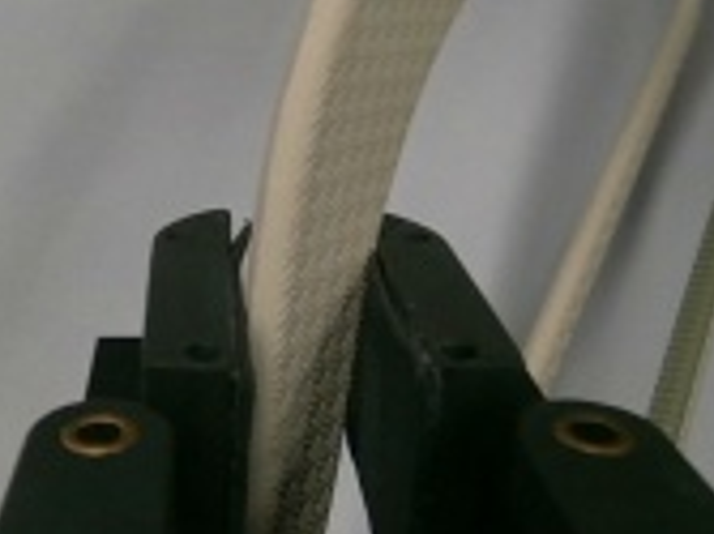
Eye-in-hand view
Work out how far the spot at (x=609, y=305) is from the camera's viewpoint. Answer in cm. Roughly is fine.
Approx. 24 cm

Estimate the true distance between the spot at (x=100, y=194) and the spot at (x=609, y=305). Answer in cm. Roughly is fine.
Approx. 13 cm

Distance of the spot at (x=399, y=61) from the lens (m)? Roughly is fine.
Approx. 0.10 m

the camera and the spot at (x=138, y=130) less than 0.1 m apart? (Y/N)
N

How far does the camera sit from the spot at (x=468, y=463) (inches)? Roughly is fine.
Approx. 3 in

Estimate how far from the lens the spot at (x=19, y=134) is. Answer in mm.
Approx. 245 mm

